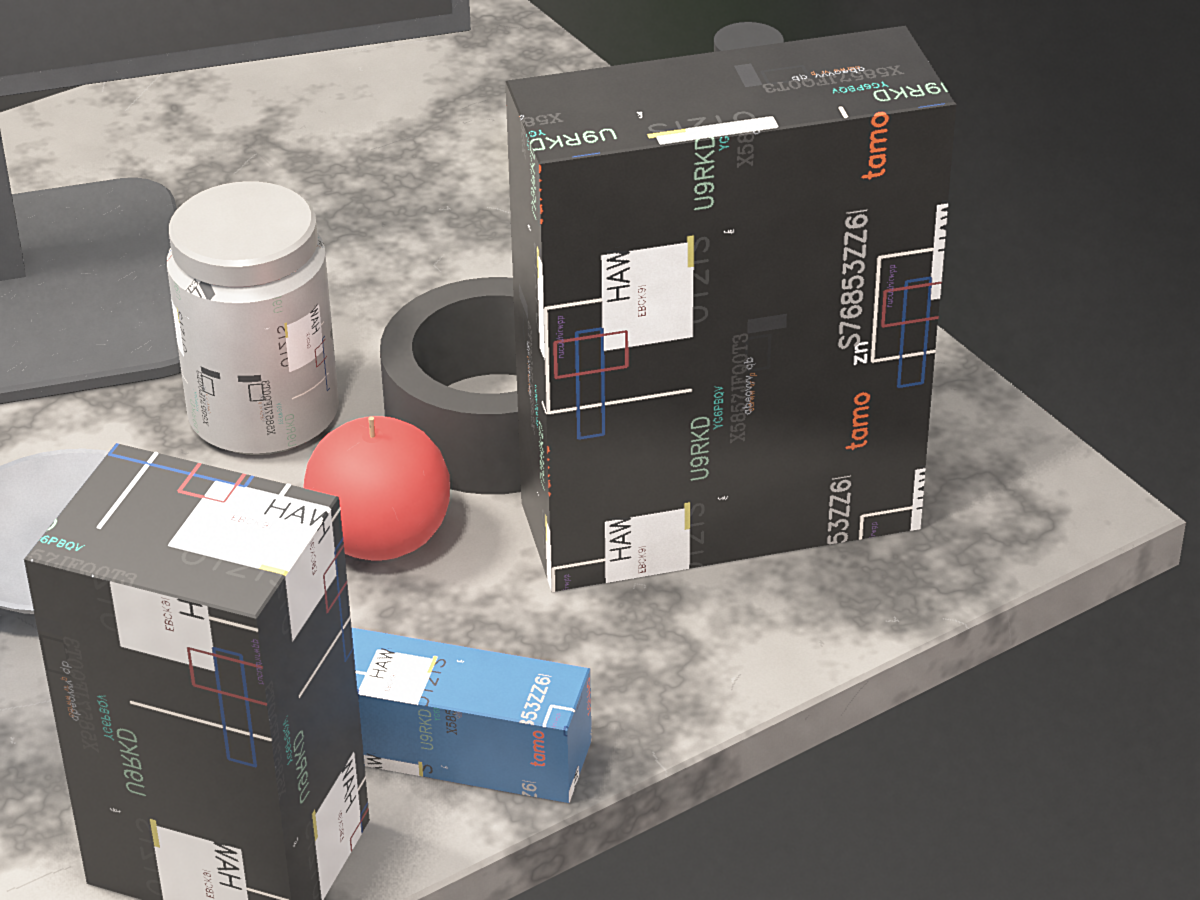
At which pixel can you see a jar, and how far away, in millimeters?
[252,317], 1237 millimeters

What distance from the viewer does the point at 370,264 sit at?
1414 mm

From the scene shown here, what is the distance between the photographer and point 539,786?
111.8 centimetres

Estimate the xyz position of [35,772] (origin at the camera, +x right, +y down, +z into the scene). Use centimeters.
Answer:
(-23.5, 13.4, 113.8)

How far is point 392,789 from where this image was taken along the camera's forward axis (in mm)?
1128

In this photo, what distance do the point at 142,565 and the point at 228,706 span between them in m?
0.06

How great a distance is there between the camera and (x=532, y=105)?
110.5 centimetres

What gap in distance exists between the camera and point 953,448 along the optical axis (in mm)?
1294

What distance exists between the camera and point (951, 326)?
109.76 inches

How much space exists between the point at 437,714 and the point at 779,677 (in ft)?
0.52

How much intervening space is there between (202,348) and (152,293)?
0.14 metres

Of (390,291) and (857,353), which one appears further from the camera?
(390,291)

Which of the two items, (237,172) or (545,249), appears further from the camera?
(237,172)

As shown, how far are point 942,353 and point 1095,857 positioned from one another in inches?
38.90

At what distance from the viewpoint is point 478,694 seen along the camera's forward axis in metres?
1.11

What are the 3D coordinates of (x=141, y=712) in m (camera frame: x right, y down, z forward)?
(-0.169, 0.097, 1.009)

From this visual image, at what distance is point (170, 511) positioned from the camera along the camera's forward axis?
1.00 meters

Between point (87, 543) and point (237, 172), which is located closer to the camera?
point (87, 543)
